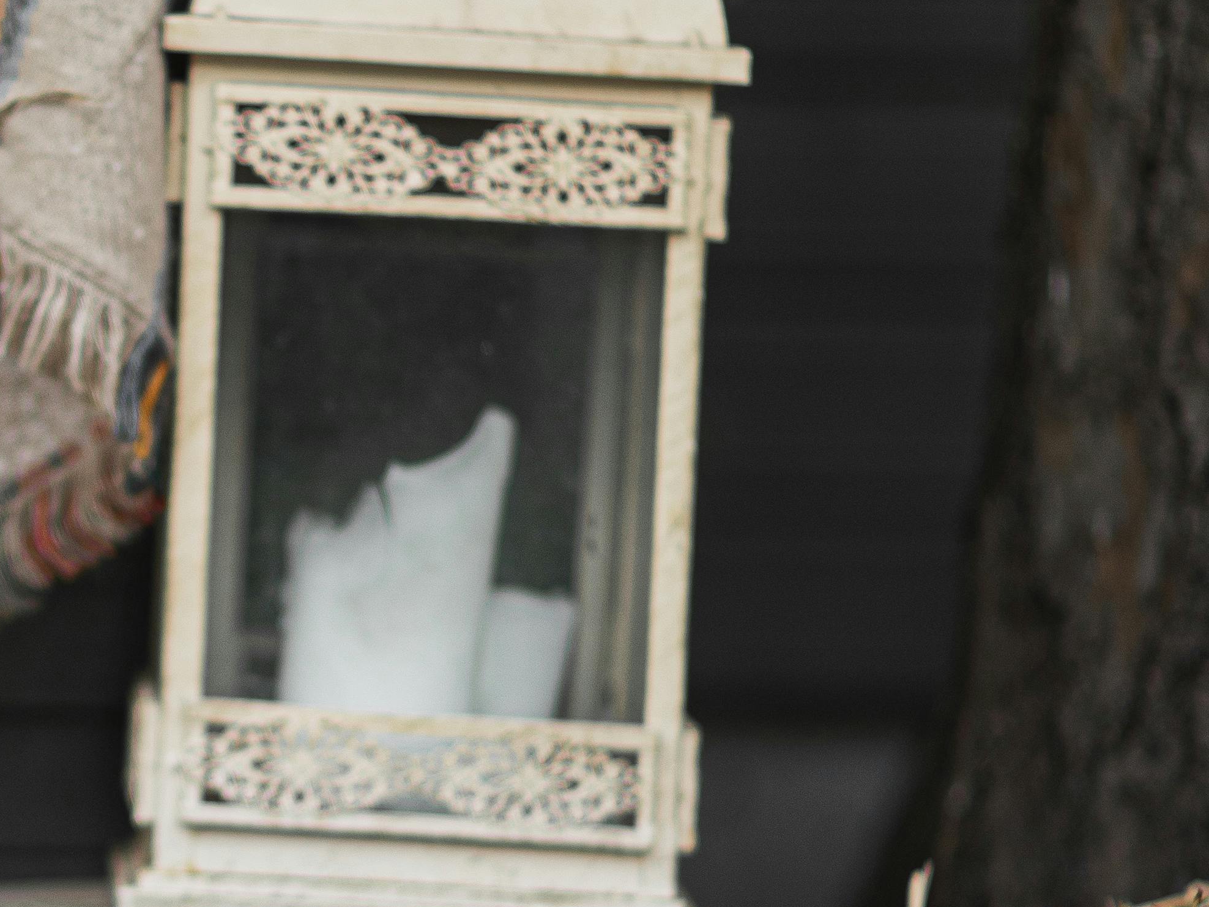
Compute the depth of point x=390, y=748 in camera coordinates. Tell me briefly.
About 144 centimeters.

Work out how far point x=456, y=537 is from the camera's viewpoint. Tell me briefly.
Depth: 145 centimeters.

So how far away from us is the white metal lantern at x=442, y=323 in this picture? Tell me briefly.
Depth: 144 centimeters.

Are the camera and point x=625, y=658 separated by more than 300 centimeters? Yes or no?
No

How far would I have to move to get from the white candle in lantern at x=396, y=586 to the white metal lantern at x=442, y=323 in a straight line? Tell me briefly.
Roughly 9 centimeters in a straight line.

